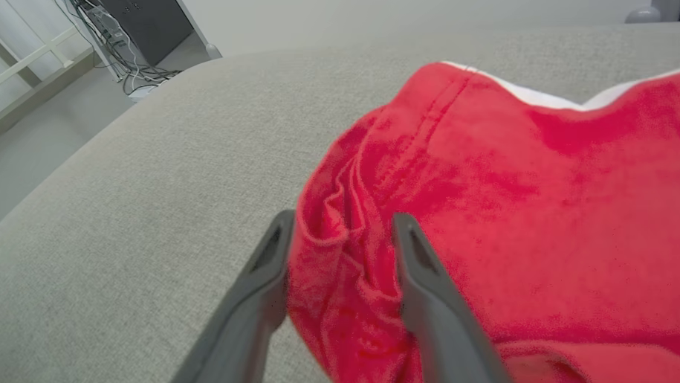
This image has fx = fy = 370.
**Distance, the spot at pixel column 57, row 191 to the garment at pixel column 582, row 198?
(A) 45.6 cm (B) 86.0 cm**
A

**Report the depth value at the garment at pixel column 582, row 198.
(A) 12.0 cm (B) 5.6 cm (C) 54.7 cm (D) 25.6 cm**
A

**Which has the lower depth value, the spot at pixel column 21, row 117 or the spot at pixel column 438, row 204?
(A) the spot at pixel column 438, row 204 (B) the spot at pixel column 21, row 117**
A

**Would you say the spot at pixel column 4, row 124 or the spot at pixel column 539, row 119 is farther from the camera?
(A) the spot at pixel column 4, row 124 (B) the spot at pixel column 539, row 119**
A

**What's the distance from my viewpoint to the spot at pixel column 77, row 253?
(A) 56.9 cm (B) 13.6 cm (C) 6.7 cm (D) 27.9 cm**
D

